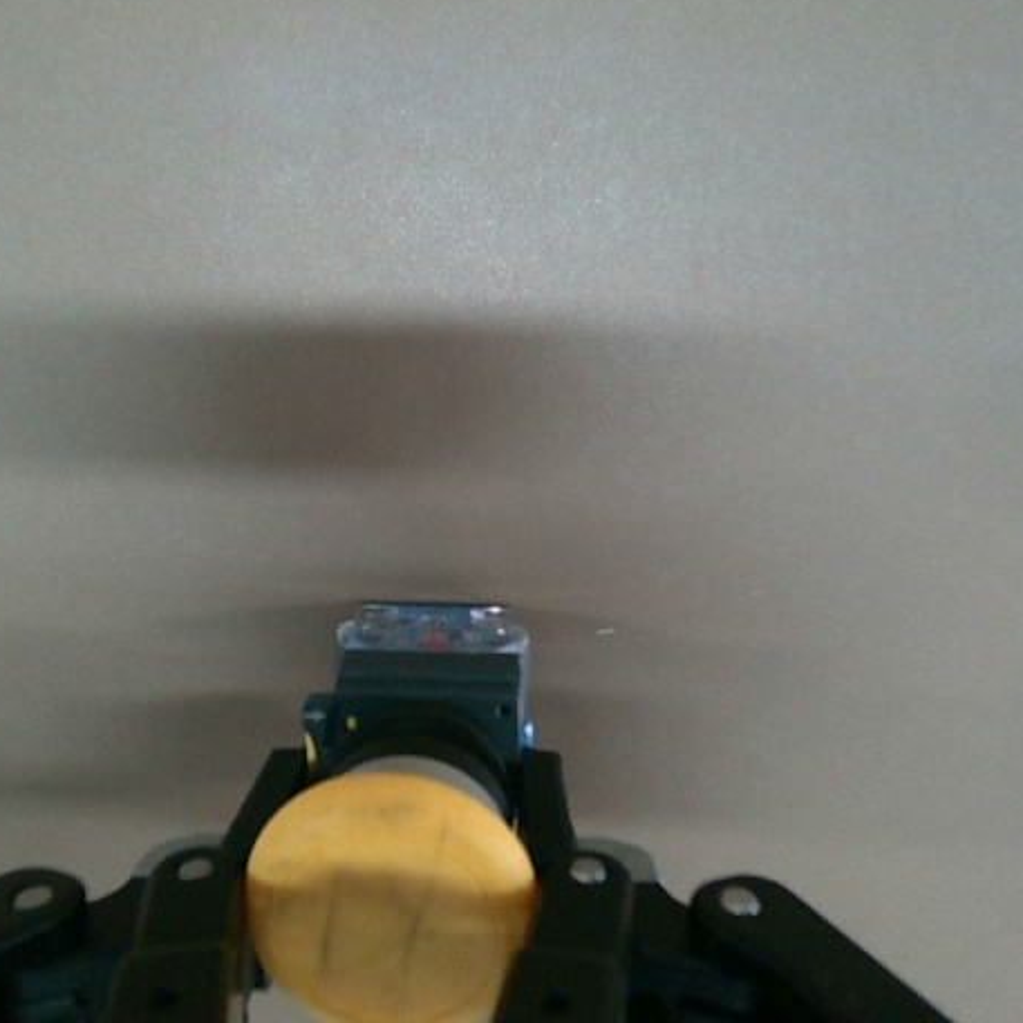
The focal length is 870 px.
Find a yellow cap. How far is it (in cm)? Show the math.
Position in the image: (388, 887)
Edges: (247, 897), (536, 897)
Apparent span = 536 - 247 = 289 px
Physical span: about 3.7 cm
Distance = focal length * physical span / apparent span = 870 * 3.7 / 289 = 11.1 cm
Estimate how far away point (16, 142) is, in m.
0.163
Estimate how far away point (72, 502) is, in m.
0.176
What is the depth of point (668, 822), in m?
0.196
